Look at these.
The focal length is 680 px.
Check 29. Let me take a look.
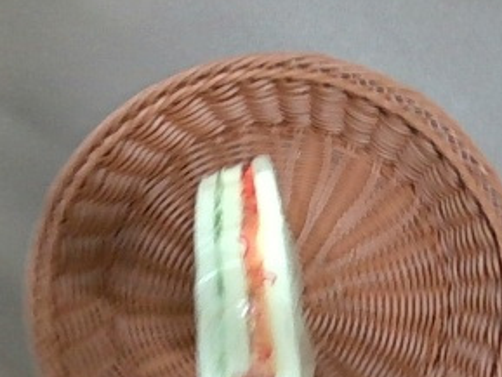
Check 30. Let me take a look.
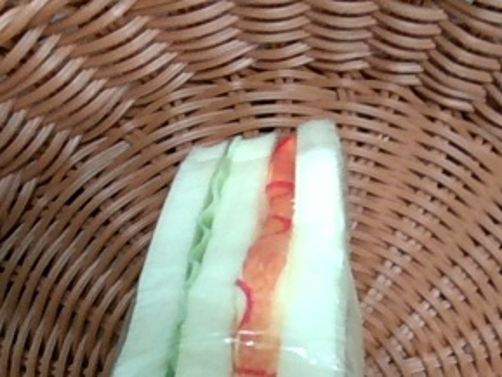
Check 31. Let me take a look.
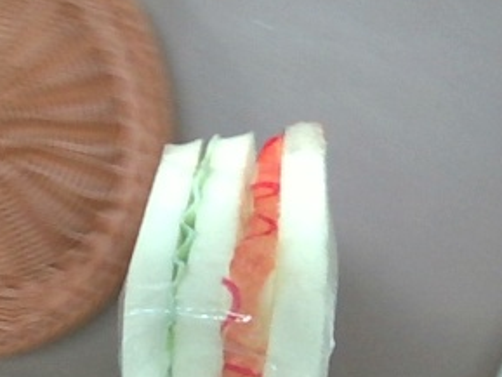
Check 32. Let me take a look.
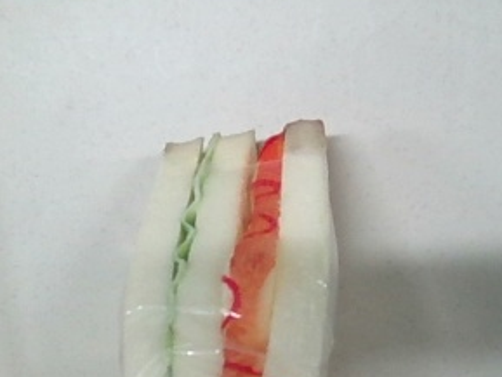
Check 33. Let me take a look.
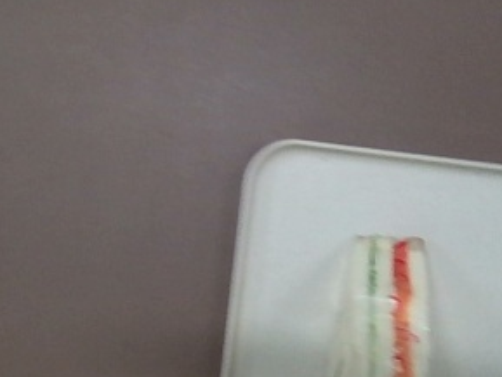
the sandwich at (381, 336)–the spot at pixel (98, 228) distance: 214 millimeters.
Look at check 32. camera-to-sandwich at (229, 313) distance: 147 millimeters.
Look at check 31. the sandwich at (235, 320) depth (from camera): 142 millimeters.
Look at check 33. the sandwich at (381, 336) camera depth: 437 millimeters.
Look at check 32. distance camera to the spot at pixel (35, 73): 227 millimeters.
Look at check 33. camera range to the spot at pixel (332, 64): 479 millimeters.
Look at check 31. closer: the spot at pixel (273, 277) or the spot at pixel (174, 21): The spot at pixel (273, 277).
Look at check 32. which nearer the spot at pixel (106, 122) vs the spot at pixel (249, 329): The spot at pixel (249, 329).
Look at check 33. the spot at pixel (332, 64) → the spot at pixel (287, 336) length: 193 millimeters.
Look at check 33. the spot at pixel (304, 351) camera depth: 474 millimeters.
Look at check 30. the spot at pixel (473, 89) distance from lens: 205 millimeters.
